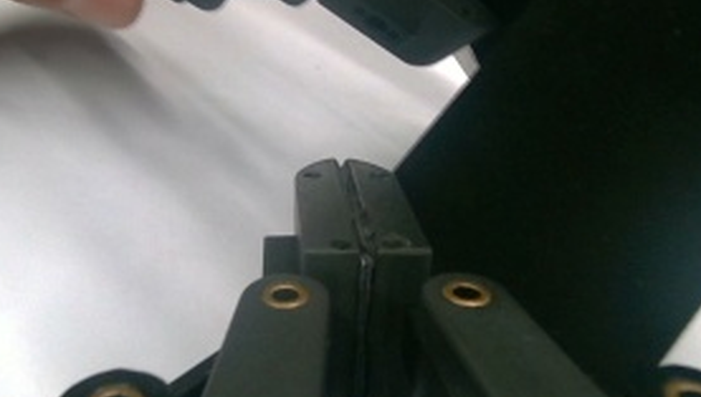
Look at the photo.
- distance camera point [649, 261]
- 8.5 cm
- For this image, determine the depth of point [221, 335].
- 13.7 cm
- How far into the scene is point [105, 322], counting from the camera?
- 13.4 cm
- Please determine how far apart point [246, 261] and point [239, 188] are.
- 2.5 cm
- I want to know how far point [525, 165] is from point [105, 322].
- 10.6 cm
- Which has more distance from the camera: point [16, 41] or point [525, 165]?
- Point [16, 41]
